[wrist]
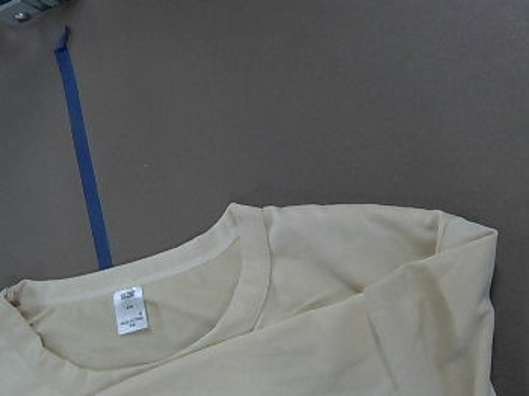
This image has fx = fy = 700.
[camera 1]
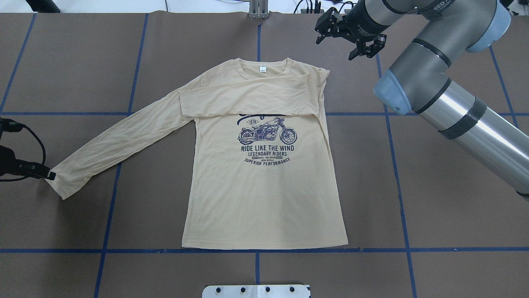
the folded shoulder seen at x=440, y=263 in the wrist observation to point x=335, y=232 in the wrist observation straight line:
2.5 inches
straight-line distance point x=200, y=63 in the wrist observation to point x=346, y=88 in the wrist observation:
3.8 inches
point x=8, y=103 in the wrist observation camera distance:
19.0 inches
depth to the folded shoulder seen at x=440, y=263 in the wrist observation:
13.3 inches
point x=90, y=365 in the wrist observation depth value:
16.9 inches
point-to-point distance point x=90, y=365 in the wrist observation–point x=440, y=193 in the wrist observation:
9.2 inches
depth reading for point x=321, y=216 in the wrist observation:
15.0 inches
